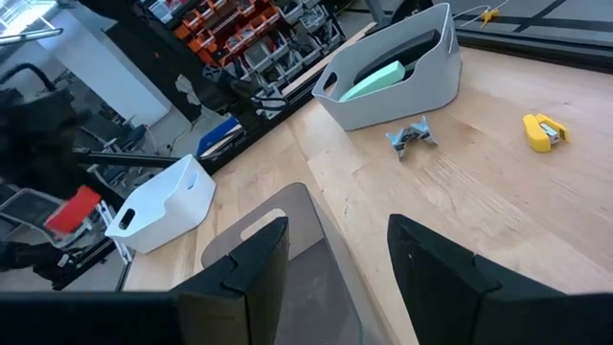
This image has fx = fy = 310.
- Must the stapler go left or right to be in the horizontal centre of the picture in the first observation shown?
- Left
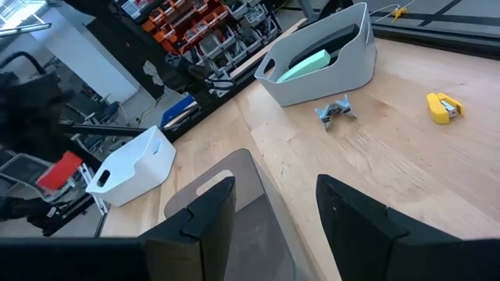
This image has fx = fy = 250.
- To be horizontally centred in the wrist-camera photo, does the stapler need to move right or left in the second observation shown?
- Left
